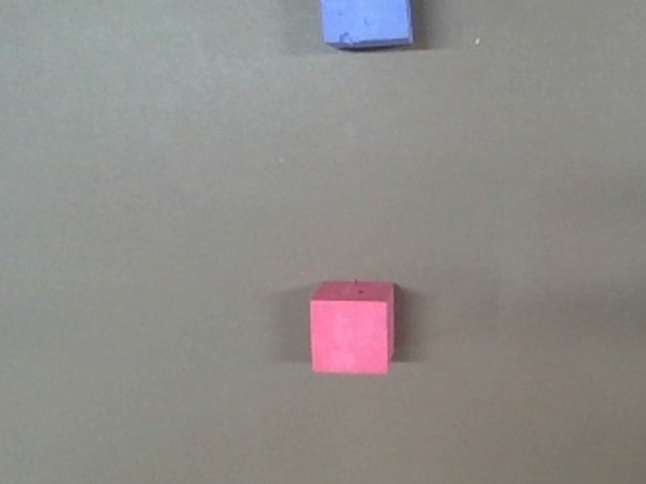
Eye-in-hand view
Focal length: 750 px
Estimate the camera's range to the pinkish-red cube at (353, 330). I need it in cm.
57.8 cm
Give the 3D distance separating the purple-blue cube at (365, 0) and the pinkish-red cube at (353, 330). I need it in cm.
24.3 cm
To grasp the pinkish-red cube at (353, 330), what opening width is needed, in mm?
67 mm
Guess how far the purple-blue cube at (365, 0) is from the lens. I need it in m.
0.526 m
